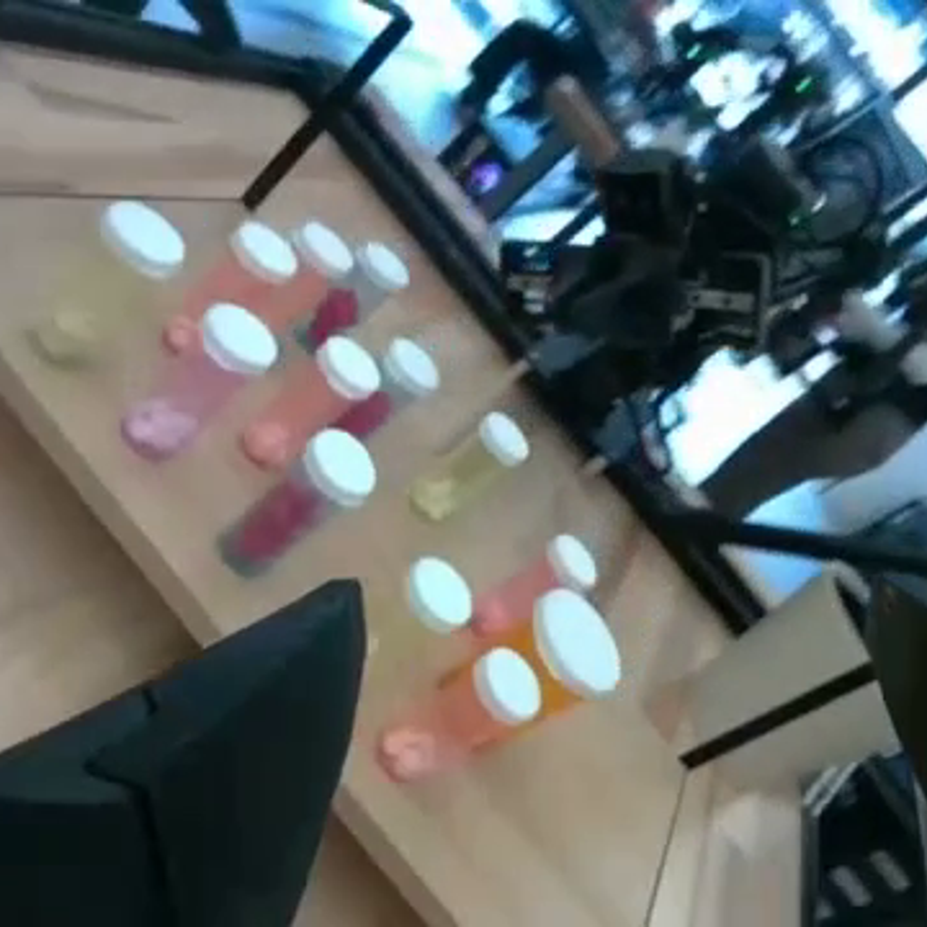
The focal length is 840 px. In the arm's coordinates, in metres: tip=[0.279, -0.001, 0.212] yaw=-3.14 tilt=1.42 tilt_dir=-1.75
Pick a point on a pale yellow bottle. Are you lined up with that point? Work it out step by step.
Pale yellow bottle: at (130, 258)
Spot straight below the gripper: below the picture
Gap right in the picture ~ -0.084 m
Gap up in the picture ~ 0.181 m
Picture right, in the arm's axes = (cos(yaw), sin(yaw)) = (cos(-3.14), sin(-3.14)) = (-1.000, -0.002)
Picture up, in the arm's axes = (-sin(yaw), cos(yaw)) = (0.002, -1.000)
Move = gap right * picture right + gap up * picture up = -0.084 * (-1.000, -0.002) + 0.181 * (0.002, -1.000) = (0.084, -0.181) m
New position = tip + move = (0.279, -0.001) + (0.084, -0.181) = (0.363, -0.182) m
Distance to move = sqrt(0.084**2 + (-0.181)**2) = 0.200 m
Lined up (within 0.02 m)? 0.200 >= 0.02, so no
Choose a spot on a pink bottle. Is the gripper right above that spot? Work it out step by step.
Pink bottle: at (330, 384)
Spot straight below the gripper: below the picture
Gap right in the picture ~ -0.006 m
Gap up in the picture ~ 0.202 m
Picture right, in the arm's axes = (cos(yaw), sin(yaw)) = (cos(-3.14), sin(-3.14)) = (-1.000, -0.002)
Picture up, in the arm's axes = (-sin(yaw), cos(yaw)) = (0.002, -1.000)
Move = gap right * picture right + gap up * picture up = -0.006 * (-1.000, -0.002) + 0.202 * (0.002, -1.000) = (0.006, -0.202) m
New position = tip + move = (0.279, -0.001) + (0.006, -0.202) = (0.285, -0.203) m
Distance to move = sqrt(0.006**2 + (-0.202)**2) = 0.202 m
Lined up (within 0.02 m)? 0.202 >= 0.02, so no
